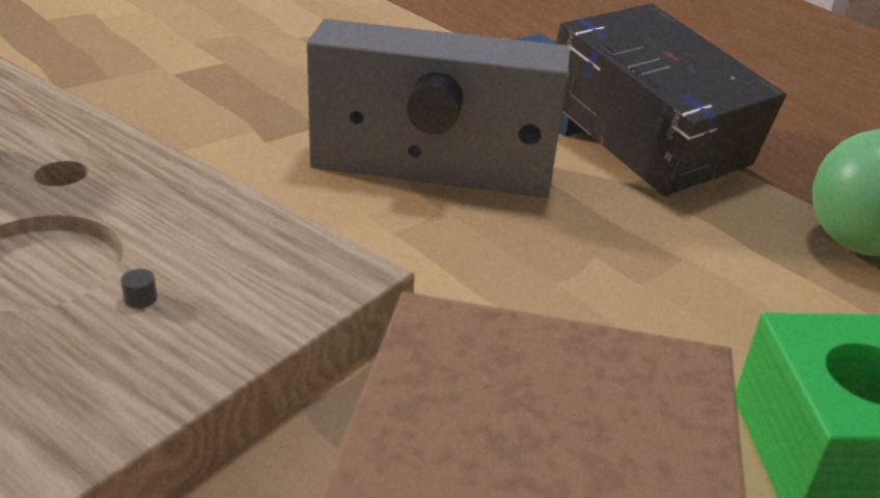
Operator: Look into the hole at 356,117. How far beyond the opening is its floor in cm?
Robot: 0.8
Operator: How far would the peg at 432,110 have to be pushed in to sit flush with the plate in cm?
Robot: 1.2
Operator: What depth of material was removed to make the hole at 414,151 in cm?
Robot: 0.4
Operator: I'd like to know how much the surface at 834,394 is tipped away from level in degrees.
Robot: 0
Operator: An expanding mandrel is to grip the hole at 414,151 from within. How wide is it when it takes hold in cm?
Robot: 0.5
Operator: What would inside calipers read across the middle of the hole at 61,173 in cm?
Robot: 1.7
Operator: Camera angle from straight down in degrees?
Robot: 56
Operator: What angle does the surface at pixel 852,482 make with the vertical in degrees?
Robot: 0
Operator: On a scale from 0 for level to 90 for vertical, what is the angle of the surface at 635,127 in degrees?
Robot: 90
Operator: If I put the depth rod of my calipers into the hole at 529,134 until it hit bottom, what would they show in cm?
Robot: 0.9
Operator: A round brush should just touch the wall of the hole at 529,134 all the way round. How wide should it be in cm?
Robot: 0.8
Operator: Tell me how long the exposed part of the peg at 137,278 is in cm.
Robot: 0.7
